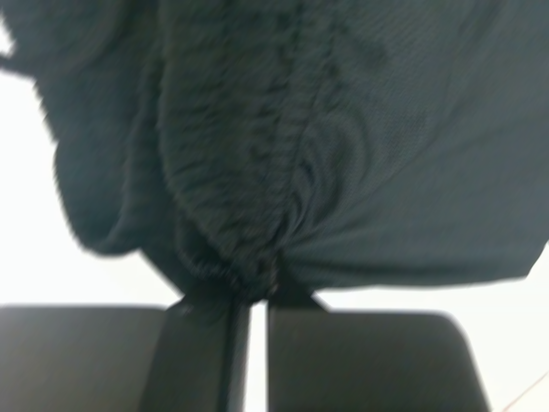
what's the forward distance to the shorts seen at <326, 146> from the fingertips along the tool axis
1.7 centimetres

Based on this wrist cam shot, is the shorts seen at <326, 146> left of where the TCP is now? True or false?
false

